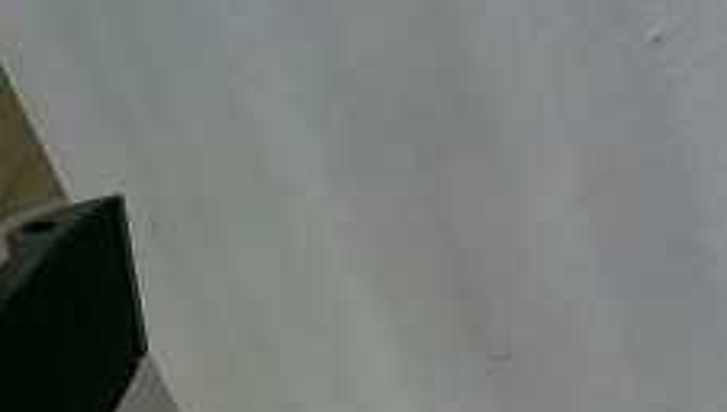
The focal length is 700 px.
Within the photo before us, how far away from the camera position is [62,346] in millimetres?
82

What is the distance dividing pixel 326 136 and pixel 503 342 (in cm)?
7.8

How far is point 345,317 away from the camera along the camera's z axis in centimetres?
20.4

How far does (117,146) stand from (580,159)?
129mm

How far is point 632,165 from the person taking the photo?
7.51 inches

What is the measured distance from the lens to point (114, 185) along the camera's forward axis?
20.2 centimetres

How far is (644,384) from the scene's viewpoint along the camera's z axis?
0.20 metres

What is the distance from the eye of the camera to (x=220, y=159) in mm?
198

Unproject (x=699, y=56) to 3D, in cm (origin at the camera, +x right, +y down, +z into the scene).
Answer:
(9.0, -4.0, 18.4)

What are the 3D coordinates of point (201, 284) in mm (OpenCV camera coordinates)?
(-47, 23, 205)

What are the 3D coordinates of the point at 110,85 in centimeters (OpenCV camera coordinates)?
(-6.9, -3.3, 19.6)

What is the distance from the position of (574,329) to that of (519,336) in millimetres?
16

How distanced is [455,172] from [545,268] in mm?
38

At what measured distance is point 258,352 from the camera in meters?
0.21

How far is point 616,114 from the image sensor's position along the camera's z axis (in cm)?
18.8

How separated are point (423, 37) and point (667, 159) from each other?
7.5 centimetres

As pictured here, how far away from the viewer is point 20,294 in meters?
0.07

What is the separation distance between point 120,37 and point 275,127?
4.8cm
